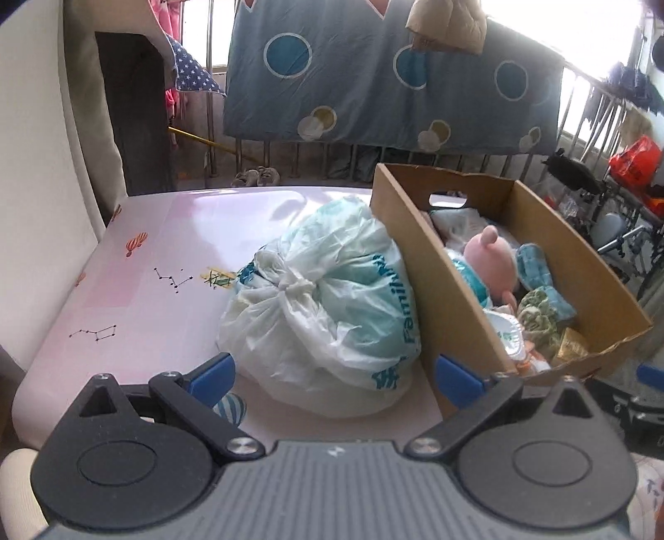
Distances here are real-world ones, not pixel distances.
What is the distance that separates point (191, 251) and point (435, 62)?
52.72 inches

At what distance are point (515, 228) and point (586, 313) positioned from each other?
21.5 cm

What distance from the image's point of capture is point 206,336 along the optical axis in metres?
0.34

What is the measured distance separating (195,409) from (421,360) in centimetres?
28.5

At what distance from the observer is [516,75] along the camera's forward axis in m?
1.09

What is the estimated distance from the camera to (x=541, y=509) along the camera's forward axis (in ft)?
0.11

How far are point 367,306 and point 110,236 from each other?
1.636 feet

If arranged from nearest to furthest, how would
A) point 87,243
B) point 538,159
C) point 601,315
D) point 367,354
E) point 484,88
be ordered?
point 367,354 → point 601,315 → point 87,243 → point 484,88 → point 538,159

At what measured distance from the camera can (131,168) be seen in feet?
2.19

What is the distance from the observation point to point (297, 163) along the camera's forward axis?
1531mm

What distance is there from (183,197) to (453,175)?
1.695ft

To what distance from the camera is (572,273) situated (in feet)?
1.19

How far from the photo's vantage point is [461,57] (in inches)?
41.99

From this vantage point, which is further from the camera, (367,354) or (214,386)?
(367,354)

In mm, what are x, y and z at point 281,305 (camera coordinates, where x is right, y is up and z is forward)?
(-51, -21, 279)

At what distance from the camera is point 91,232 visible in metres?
0.42

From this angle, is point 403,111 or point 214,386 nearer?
point 214,386

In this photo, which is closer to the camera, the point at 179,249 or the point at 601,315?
the point at 601,315

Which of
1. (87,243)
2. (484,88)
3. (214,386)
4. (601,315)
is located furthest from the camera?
(484,88)

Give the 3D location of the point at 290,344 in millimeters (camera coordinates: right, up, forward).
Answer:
(-42, -55, 270)

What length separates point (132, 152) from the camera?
64.9 cm

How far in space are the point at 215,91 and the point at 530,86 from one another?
147.4cm

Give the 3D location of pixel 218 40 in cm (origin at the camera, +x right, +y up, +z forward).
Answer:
(-59.7, 120.7, 110.7)
